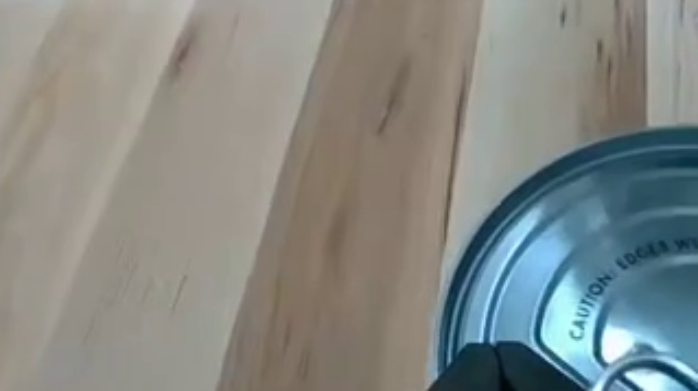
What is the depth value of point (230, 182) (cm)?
Around 18.1 centimetres.
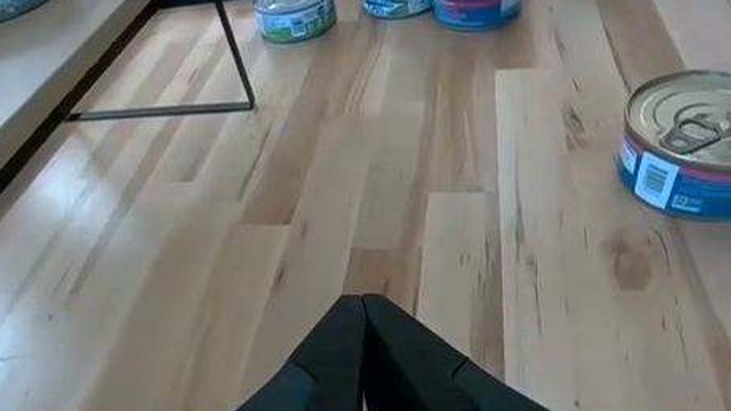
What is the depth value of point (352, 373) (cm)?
Around 6.9 centimetres.
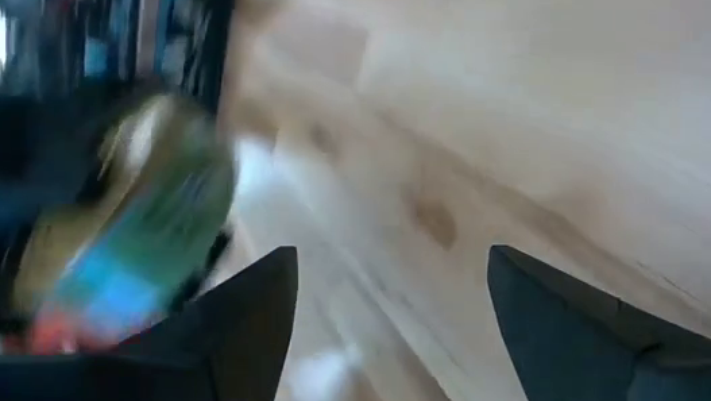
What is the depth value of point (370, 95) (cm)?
Around 25.2 centimetres.
